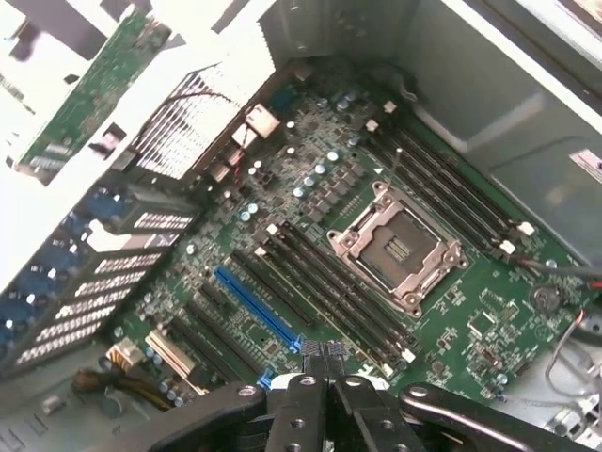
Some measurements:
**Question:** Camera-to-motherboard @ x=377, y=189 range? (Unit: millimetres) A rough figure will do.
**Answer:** 311

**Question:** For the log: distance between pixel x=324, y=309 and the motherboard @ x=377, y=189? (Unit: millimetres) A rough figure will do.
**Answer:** 109

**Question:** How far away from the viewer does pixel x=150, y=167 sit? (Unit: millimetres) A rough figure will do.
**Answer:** 238

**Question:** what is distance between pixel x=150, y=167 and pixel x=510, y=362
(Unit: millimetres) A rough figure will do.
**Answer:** 314

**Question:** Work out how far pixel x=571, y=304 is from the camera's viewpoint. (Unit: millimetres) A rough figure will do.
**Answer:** 297

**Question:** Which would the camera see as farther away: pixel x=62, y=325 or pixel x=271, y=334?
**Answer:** pixel x=271, y=334

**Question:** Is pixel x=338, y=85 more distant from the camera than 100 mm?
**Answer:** yes

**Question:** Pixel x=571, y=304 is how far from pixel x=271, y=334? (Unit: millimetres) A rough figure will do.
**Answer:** 248

